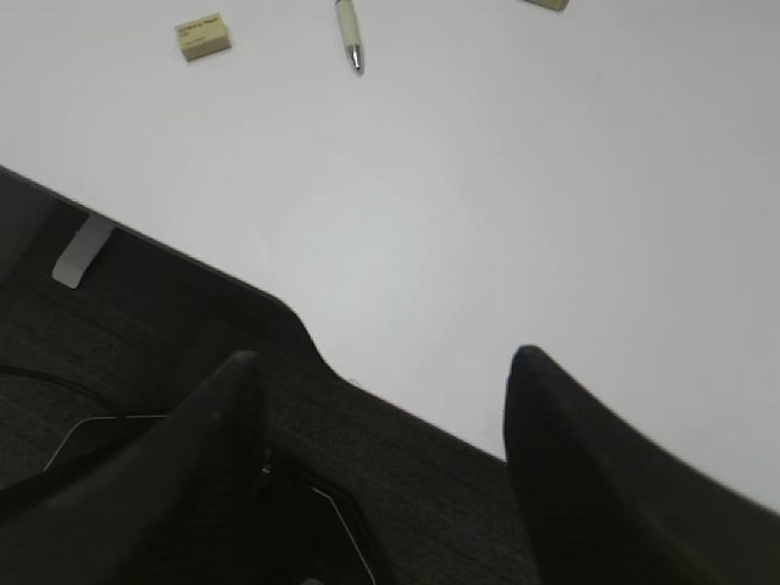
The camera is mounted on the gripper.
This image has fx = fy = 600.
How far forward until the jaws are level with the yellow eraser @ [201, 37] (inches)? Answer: Around 13 in
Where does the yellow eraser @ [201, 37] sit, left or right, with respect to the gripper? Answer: Left
